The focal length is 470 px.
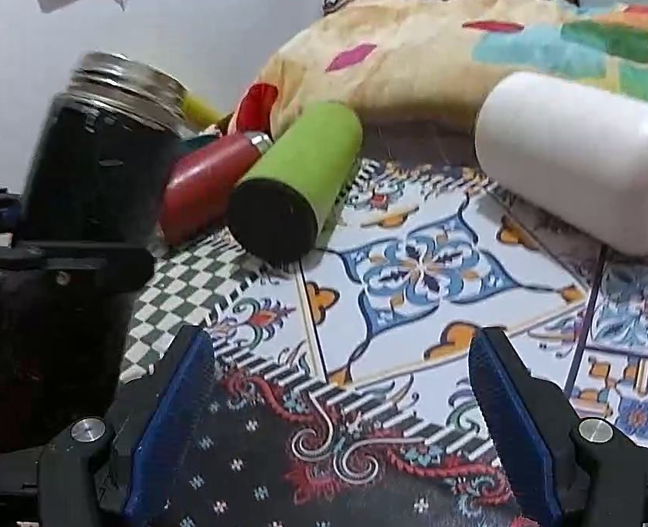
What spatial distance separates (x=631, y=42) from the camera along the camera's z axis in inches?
20.74

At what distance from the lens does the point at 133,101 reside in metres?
0.141

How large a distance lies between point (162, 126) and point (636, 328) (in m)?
0.226

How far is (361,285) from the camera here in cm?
28.4

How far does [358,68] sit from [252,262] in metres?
0.440

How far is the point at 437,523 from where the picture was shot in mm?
156

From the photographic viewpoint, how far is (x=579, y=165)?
0.218 meters

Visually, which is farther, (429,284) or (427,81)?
(427,81)

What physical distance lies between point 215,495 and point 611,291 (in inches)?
8.58

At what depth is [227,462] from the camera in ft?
0.658

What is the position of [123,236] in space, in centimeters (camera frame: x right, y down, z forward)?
(-7.4, -0.9, 16.4)

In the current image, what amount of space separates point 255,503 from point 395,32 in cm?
77.1

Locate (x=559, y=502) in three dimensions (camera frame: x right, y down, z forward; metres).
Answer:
(0.037, 0.039, 0.062)

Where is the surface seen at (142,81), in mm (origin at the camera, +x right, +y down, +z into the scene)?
(-61, -60, 143)

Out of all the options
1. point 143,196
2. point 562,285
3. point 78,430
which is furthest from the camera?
point 562,285

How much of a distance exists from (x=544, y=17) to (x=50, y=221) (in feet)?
3.216

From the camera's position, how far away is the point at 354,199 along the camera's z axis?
37.5 centimetres

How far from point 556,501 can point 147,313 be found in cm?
30.1

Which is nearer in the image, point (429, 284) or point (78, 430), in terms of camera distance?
point (78, 430)

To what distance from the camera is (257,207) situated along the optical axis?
0.994 ft

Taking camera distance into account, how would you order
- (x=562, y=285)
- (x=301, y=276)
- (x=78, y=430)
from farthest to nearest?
(x=301, y=276), (x=562, y=285), (x=78, y=430)

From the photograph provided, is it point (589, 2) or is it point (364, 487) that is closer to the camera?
point (364, 487)

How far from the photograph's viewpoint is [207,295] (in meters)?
0.317
